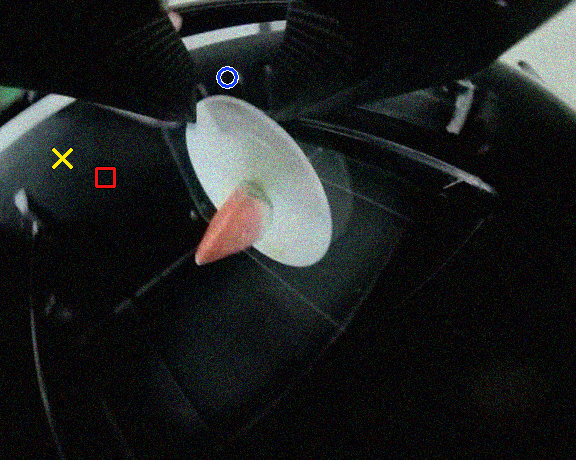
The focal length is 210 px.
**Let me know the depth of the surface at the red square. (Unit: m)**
0.187

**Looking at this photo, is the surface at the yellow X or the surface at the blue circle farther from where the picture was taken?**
surface at the blue circle

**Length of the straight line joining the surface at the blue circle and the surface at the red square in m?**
0.225

